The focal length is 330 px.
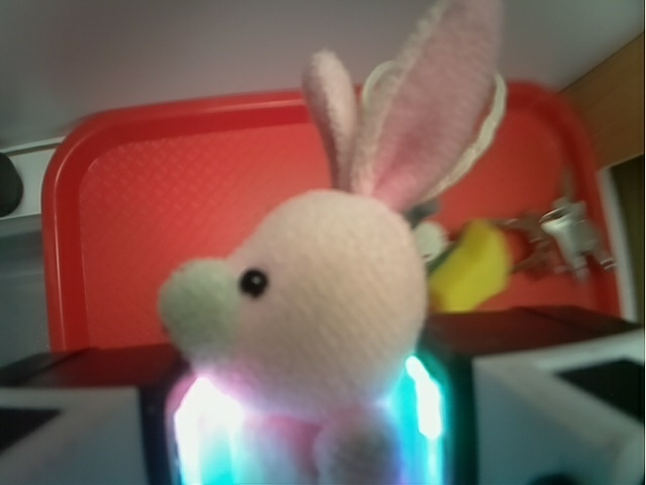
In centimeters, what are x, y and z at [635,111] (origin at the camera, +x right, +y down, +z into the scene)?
(24.4, -10.1, 21.5)

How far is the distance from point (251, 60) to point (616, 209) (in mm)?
329

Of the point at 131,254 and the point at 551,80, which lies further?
the point at 551,80

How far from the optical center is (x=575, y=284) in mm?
252

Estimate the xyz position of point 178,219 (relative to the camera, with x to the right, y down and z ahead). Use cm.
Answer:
(-8.7, -1.9, 22.3)

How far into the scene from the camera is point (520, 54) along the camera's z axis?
0.223m

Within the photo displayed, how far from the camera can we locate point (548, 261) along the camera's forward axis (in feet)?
0.806

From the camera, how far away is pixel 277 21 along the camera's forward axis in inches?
7.14

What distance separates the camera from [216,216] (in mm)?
226

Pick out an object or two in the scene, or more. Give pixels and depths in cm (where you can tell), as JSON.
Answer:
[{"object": "red tray", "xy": [132, 181], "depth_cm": 22.3}, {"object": "pink bunny", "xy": [312, 303]}]

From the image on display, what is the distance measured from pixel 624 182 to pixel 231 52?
346 mm

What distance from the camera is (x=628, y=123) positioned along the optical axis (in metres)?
0.223

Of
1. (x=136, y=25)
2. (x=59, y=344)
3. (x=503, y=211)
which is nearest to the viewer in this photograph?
(x=136, y=25)

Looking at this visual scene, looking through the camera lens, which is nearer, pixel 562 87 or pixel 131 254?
pixel 131 254

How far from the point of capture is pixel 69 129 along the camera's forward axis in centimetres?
22.3

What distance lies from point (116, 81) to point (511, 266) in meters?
0.301

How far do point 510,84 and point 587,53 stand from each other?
0.195ft

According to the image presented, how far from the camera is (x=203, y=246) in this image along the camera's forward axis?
0.223 meters
